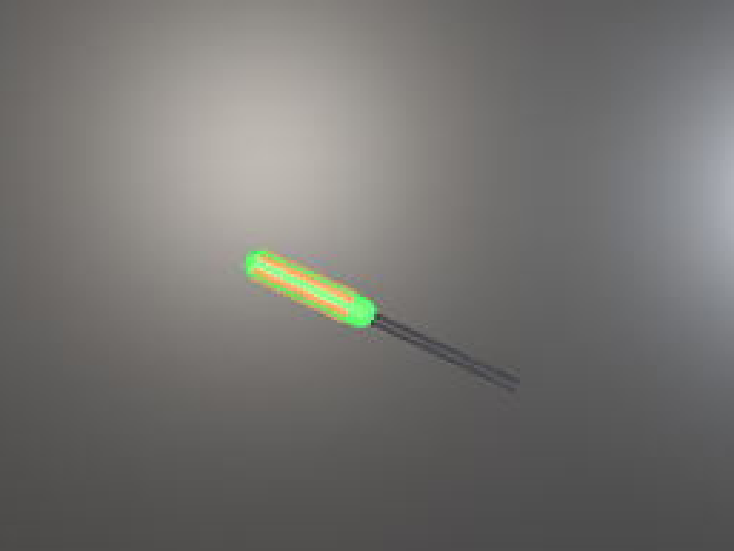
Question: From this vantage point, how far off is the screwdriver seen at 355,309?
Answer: Approx. 14.6 in

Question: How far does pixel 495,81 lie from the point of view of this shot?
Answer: Approx. 14.8 in

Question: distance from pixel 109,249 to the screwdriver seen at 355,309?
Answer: Approx. 4.2 in

